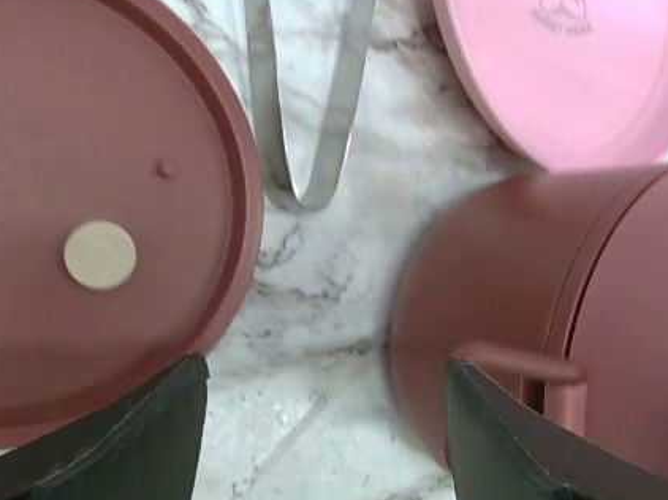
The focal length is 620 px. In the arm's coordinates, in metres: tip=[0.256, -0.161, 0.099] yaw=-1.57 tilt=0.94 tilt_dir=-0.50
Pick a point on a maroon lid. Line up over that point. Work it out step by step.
Maroon lid: pixel (27, 102)
Where the gripper would land: (219, 334)
Gap right in the picture ~ -0.054 m
Gap up in the picture ~ 0.072 m
Picture right, in the arm's axes = (cos(yaw), sin(yaw)) = (cos(-1.57), sin(-1.57)) = (0.001, -1.000)
Picture up, in the arm's axes = (-sin(yaw), cos(yaw)) = (1.000, 0.001)
Move = gap right * picture right + gap up * picture up = -0.054 * (0.001, -1.000) + 0.072 * (1.000, 0.001) = (0.072, 0.054) m
Goal = tip + move = (0.256, -0.161) + (0.072, 0.054) = (0.328, -0.107) m
Length of the move = sqrt(0.072**2 + 0.054**2) = 0.090 m
Lined up before the move (within 0.02 m)? 0.090 >= 0.02, so no
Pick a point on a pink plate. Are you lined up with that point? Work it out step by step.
Pink plate: pixel (580, 11)
Where the gripper would land: (219, 334)
Gap right in the picture ~ 0.193 m
Gap up in the picture ~ 0.145 m
Picture right, in the arm's axes = (cos(yaw), sin(yaw)) = (cos(-1.57), sin(-1.57)) = (0.001, -1.000)
Picture up, in the arm's axes = (-sin(yaw), cos(yaw)) = (1.000, 0.001)
Move = gap right * picture right + gap up * picture up = 0.193 * (0.001, -1.000) + 0.145 * (1.000, 0.001) = (0.145, -0.193) m
Goal = tip + move = (0.256, -0.161) + (0.145, -0.193) = (0.401, -0.354) m
Length of the move = sqrt(0.145**2 + (-0.193)**2) = 0.241 m
Lined up (within 0.02 m)? 0.241 >= 0.02, so no
